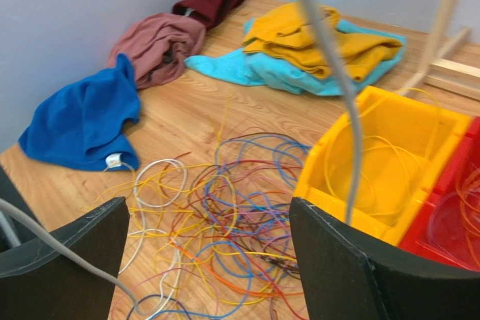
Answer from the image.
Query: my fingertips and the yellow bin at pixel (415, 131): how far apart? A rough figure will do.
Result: 0.37 m
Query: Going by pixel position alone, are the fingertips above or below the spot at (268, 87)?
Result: below
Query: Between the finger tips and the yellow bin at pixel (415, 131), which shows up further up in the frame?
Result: the yellow bin at pixel (415, 131)
